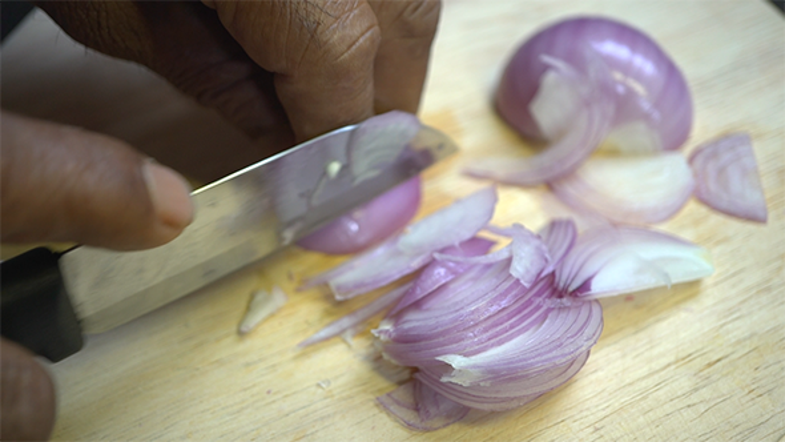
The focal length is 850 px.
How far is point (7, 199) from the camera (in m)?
0.139
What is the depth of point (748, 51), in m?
0.251
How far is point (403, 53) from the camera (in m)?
0.203
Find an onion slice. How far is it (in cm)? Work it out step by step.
Position in the image: (410, 246)
Endpoints: (304, 286), (495, 201)
Size in the image = √((495 - 304)² + (286 - 201)²) = 209 px
Actual size ≈ 5.0 cm
Distance = focal length × actual size / size in the image = 850 × 5.0 / 209 = 20.3 cm
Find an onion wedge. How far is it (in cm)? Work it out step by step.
Position in the image: (629, 262)
Endpoints: (556, 269), (708, 256)
Size in the image = √((708 - 556)² + (269 - 256)²) = 153 px
Actual size ≈ 3.5 cm
Distance = focal length × actual size / size in the image = 850 × 3.5 / 153 = 19.4 cm
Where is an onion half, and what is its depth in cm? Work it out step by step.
Position in the image: (610, 72)
Endpoints: (510, 60), (691, 101)
Size in the image = √((691 - 510)² + (101 - 60)²) = 186 px
Actual size ≈ 4.9 cm
Distance = focal length × actual size / size in the image = 850 × 4.9 / 186 = 22.4 cm
